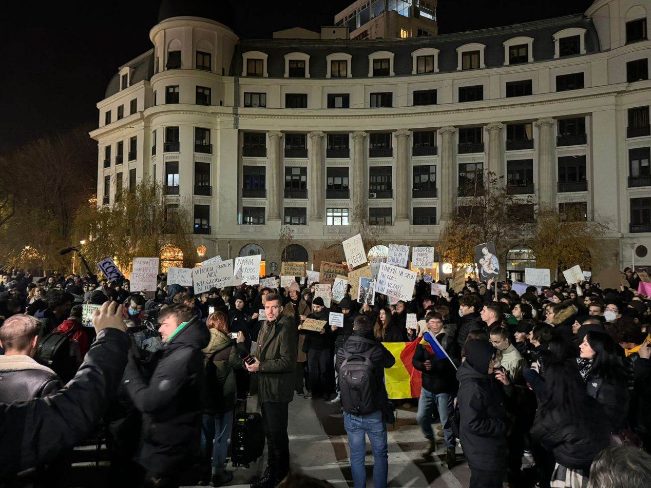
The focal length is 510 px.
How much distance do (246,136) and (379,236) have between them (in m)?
16.4

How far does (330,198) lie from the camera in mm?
49838

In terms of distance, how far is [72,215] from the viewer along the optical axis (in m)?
51.3

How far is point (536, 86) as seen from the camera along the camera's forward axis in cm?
4650

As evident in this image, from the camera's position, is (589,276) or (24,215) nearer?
(589,276)

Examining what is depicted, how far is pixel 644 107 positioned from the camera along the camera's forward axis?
140ft

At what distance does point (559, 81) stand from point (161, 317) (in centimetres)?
4923

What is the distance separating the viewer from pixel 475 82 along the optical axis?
48088 millimetres

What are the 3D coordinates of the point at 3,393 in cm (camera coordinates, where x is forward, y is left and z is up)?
(308, 194, -90)

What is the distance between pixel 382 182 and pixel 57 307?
144 feet

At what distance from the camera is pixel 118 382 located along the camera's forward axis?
8.16ft

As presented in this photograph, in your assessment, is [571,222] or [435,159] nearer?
[571,222]

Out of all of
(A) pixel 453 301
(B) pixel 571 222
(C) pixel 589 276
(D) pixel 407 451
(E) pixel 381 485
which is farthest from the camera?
(B) pixel 571 222

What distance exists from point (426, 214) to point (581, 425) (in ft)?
148

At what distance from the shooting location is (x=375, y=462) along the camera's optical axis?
5.70 m

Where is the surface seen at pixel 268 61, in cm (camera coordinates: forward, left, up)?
(5081, 569, 1819)

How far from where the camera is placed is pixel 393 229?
47.8 metres

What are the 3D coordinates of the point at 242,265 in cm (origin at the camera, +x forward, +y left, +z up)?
(1448, 236, -59)

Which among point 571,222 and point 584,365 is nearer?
point 584,365

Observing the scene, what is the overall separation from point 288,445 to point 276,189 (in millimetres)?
42854

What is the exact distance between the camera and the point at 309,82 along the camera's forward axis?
49.8m

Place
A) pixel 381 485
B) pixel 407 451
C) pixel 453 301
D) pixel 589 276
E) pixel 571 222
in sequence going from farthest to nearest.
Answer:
1. pixel 571 222
2. pixel 589 276
3. pixel 453 301
4. pixel 407 451
5. pixel 381 485

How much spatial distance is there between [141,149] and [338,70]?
68.8 ft
